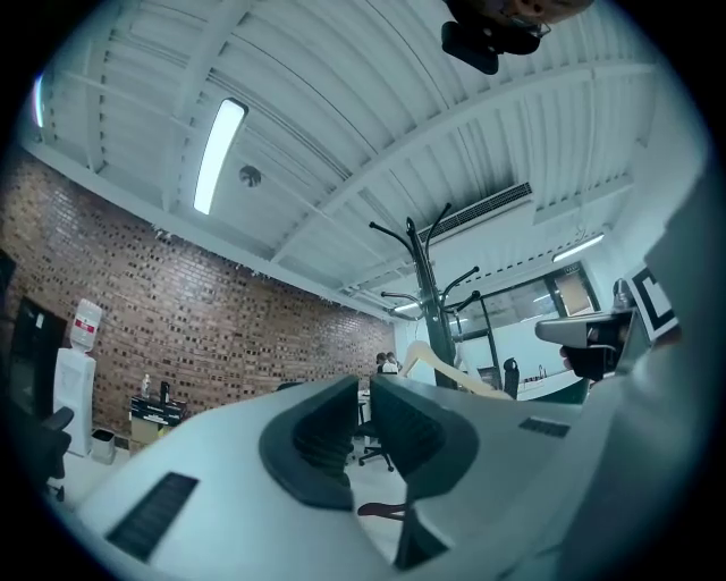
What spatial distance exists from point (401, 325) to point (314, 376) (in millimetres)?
4017

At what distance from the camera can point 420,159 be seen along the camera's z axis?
5.649ft

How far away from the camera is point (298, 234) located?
2.563 metres

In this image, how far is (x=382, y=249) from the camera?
127.66 inches

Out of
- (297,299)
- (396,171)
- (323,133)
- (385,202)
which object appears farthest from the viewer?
(297,299)

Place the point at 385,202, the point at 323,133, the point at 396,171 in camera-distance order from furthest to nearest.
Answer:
the point at 385,202
the point at 396,171
the point at 323,133

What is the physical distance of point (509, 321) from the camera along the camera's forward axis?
4162mm

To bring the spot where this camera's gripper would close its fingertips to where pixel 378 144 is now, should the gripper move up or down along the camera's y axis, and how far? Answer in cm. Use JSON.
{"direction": "up", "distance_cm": 163.8}

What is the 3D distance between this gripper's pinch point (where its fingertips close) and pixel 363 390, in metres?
4.801

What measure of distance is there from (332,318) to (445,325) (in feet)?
12.633

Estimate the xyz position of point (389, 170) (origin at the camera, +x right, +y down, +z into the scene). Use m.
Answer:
(0.280, -1.411, 1.867)

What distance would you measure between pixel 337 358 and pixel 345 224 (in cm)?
295.8

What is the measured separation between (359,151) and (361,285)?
3.245 metres

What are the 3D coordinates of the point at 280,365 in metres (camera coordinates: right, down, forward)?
(-1.530, 1.428, 2.719)

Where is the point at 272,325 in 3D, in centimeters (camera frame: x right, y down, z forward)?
(-170.3, 71.2, 285.8)

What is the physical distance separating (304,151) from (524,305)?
622.4 cm

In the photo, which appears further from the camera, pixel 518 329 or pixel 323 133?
pixel 518 329

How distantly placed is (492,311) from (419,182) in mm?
4666

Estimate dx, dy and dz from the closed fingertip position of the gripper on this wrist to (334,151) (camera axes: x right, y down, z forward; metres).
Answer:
(-0.382, -1.599, 1.553)

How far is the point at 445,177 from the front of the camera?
75.37 inches

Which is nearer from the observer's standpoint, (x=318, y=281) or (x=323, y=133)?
(x=323, y=133)

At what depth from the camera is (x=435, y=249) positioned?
2.708m

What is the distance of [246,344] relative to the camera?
2383 mm

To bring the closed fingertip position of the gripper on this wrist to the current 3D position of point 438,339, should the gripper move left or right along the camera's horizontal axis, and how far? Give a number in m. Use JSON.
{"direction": "right", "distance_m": 0.217}

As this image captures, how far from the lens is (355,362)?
4.284 metres

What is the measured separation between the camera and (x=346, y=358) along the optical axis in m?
4.082

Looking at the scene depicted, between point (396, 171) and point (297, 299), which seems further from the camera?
point (297, 299)
